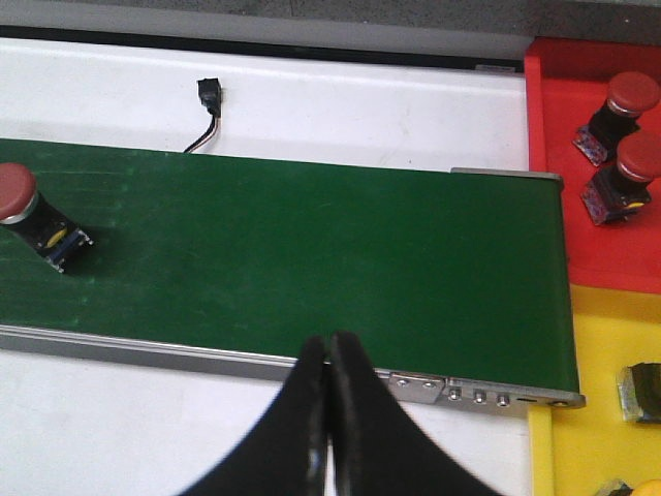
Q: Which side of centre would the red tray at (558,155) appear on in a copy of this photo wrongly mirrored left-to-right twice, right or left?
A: Right.
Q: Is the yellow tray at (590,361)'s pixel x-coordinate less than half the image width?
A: No.
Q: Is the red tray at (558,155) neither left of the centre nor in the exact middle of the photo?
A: Yes.
